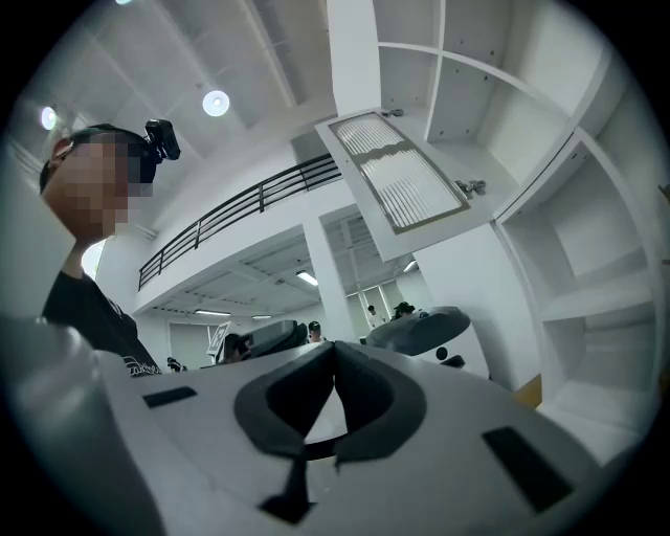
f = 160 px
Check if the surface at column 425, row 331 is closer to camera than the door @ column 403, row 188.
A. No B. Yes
A.
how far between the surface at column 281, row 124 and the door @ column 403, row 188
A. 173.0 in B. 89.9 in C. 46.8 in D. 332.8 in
A.
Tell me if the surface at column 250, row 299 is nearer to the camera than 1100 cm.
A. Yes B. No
A.
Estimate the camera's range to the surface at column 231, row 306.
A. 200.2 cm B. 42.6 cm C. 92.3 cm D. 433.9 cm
D.
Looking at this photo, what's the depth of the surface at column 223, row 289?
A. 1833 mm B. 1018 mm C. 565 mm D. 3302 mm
D.
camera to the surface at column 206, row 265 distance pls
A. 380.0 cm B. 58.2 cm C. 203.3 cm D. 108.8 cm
C.
